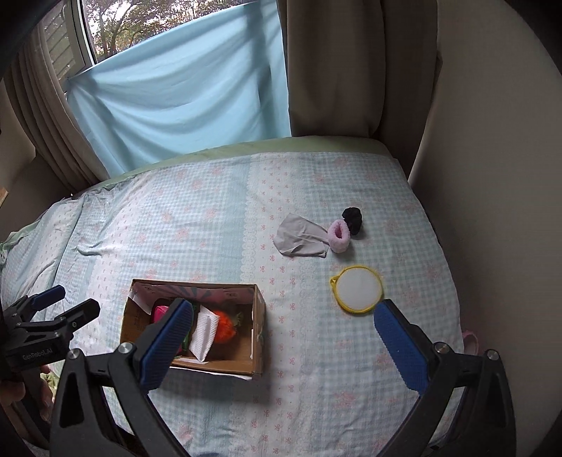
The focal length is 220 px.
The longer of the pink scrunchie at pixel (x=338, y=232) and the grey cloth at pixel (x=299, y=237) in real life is the grey cloth.
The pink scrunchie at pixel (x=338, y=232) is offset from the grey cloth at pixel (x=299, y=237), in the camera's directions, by 0.090 m right, 0.010 m up and 0.047 m back.
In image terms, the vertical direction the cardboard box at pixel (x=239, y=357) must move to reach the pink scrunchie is up.
